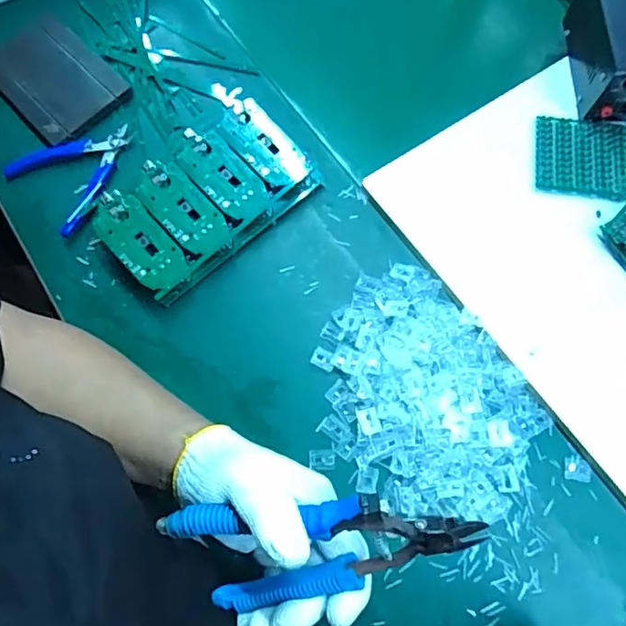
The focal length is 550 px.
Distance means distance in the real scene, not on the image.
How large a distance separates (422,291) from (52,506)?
32.4 centimetres

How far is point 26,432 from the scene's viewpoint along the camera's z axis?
0.287 m

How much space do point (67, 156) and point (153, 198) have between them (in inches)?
4.77

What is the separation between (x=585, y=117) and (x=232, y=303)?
382mm

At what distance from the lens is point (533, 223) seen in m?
0.507

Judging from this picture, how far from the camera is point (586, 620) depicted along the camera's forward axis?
39.9cm

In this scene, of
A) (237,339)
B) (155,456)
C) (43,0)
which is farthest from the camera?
(43,0)

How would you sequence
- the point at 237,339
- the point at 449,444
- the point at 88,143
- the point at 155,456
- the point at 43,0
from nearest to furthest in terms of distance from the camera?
the point at 155,456 → the point at 449,444 → the point at 237,339 → the point at 88,143 → the point at 43,0

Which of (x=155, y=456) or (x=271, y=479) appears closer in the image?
(x=271, y=479)

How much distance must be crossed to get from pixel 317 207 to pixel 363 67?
0.653 metres

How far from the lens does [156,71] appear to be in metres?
0.564

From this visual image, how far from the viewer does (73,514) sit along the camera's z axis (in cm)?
26.8

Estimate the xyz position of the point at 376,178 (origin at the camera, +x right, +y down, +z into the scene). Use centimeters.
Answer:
(5.9, -12.6, 51.6)

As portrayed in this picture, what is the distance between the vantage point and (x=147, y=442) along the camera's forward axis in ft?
1.266

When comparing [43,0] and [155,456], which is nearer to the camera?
[155,456]

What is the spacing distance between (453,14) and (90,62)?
0.652m

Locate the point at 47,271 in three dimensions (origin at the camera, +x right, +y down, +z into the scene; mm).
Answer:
(-240, -38, 503)

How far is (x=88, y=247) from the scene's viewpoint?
505 millimetres

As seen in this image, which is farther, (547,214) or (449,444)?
(547,214)

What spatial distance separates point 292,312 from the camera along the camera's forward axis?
19.04 inches

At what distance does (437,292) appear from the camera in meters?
0.478

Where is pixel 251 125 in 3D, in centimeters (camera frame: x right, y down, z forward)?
(-5.6, -17.1, 50.3)

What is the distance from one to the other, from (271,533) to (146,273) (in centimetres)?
25.3
